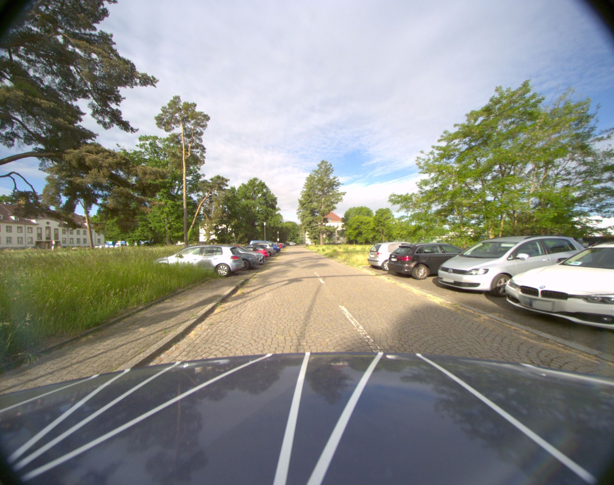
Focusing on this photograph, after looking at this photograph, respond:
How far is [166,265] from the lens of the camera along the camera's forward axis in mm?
6567

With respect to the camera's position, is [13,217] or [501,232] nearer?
[13,217]

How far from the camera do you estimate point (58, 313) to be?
354cm

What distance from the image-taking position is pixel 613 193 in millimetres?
11371

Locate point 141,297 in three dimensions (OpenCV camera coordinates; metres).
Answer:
(-3.95, 1.25, 5.10)

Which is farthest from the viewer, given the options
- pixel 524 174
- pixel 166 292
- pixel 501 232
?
pixel 524 174

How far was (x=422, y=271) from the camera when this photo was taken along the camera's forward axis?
27.7ft

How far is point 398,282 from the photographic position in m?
9.05

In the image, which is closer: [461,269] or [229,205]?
[461,269]

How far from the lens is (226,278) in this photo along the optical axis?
976 centimetres

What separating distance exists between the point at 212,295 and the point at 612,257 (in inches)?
371

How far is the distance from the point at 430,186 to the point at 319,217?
57954mm

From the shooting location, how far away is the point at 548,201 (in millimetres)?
11209

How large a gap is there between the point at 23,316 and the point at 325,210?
6853 cm

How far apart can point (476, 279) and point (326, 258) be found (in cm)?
1642

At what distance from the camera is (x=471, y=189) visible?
14.4 m

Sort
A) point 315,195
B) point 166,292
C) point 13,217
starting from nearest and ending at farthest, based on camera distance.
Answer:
point 166,292
point 13,217
point 315,195

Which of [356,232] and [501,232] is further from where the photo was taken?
[356,232]

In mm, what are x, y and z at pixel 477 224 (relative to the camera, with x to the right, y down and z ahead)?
(10586, -1281, 13459)

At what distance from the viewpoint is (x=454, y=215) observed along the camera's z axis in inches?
559

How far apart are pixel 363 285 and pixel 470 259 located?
366cm

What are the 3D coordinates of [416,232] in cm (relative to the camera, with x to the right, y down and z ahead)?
(774, -86, 1543)

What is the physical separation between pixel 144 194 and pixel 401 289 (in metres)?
13.1
